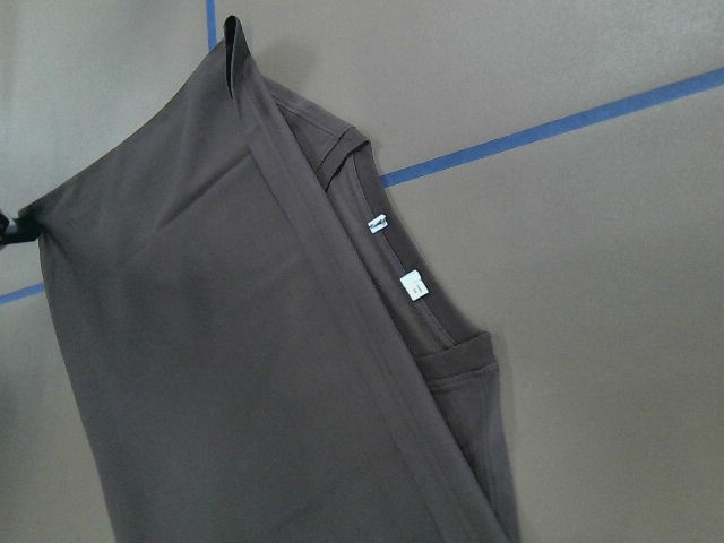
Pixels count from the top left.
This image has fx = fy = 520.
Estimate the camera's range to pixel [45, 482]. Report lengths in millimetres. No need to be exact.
489
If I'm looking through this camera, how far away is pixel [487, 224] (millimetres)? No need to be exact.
343
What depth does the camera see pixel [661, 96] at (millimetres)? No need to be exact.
308
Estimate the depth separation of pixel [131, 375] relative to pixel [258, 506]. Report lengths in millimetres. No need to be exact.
80
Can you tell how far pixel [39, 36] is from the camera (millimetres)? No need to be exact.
629
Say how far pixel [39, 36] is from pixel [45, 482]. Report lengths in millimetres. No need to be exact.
510
